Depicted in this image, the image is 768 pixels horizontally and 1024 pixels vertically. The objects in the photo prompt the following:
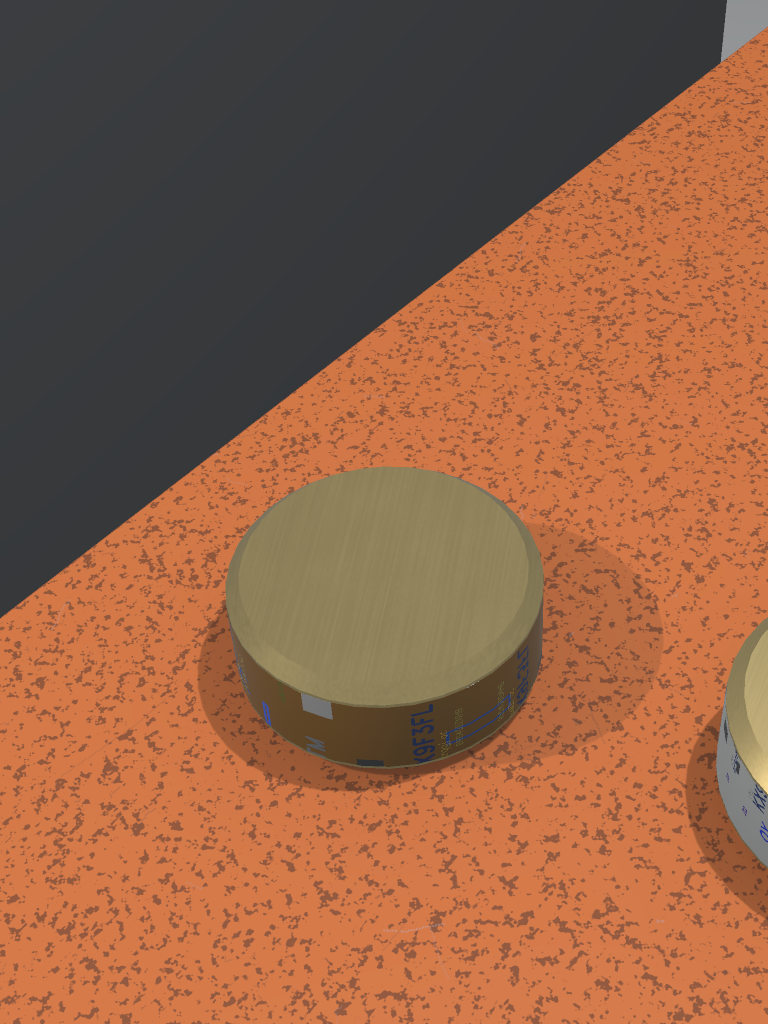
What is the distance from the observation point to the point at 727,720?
16.07 inches

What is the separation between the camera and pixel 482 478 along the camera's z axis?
514 millimetres

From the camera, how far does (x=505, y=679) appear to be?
0.430 metres

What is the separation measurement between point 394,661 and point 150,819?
0.077 metres

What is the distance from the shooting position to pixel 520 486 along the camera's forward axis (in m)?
0.510

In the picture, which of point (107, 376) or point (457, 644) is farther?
point (107, 376)

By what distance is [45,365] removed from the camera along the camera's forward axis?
0.836 m

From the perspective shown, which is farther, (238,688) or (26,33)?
(26,33)

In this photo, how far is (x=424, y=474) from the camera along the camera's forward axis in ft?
1.530

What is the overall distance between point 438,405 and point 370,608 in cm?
12.2

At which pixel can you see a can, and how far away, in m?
[386,616], 0.431 m

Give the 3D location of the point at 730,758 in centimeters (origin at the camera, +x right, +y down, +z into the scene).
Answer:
(8.5, 6.0, 40.8)

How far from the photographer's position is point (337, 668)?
42.0cm

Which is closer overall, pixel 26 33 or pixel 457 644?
pixel 457 644

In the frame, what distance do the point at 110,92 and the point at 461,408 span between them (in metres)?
0.336

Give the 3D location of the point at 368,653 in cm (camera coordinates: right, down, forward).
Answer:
(-0.4, 3.6, 42.3)

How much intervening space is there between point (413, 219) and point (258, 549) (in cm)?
61.0

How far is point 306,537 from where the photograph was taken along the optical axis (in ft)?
1.482
